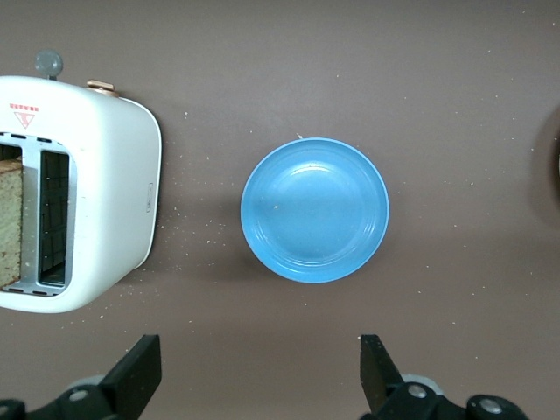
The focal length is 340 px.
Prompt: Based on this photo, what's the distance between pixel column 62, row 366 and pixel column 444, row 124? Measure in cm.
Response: Roughly 66.7 cm.

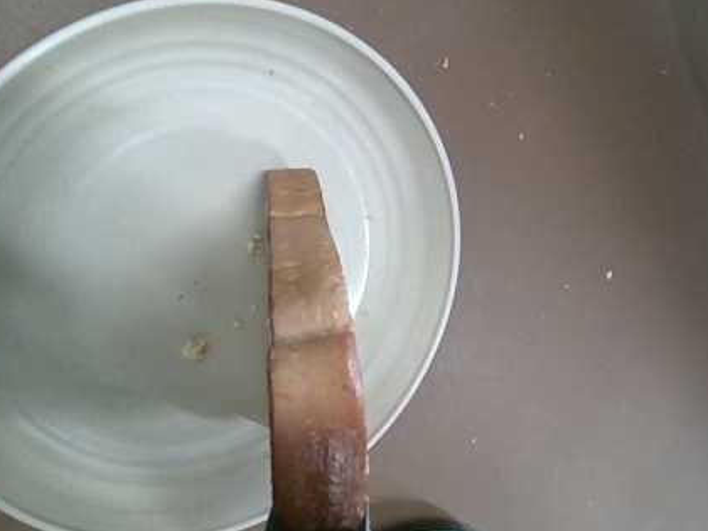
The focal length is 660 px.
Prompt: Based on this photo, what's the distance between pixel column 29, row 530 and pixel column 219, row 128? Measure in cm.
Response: Roughly 16.8 cm.

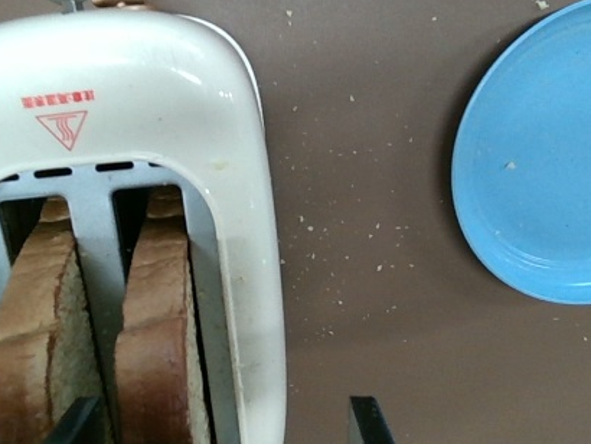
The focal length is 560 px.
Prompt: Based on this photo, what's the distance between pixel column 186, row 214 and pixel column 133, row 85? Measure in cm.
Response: Roughly 4.9 cm.

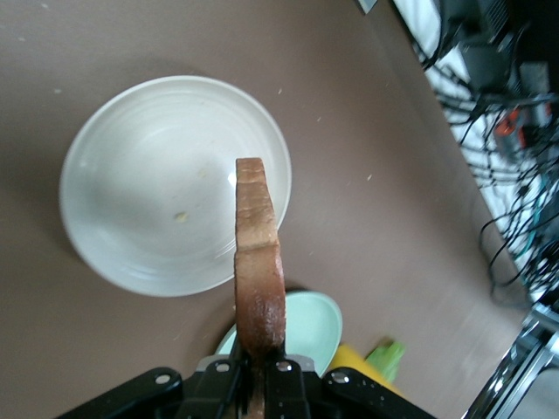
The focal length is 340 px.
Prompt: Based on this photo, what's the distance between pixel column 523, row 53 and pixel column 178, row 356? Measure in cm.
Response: Roughly 58.0 cm.

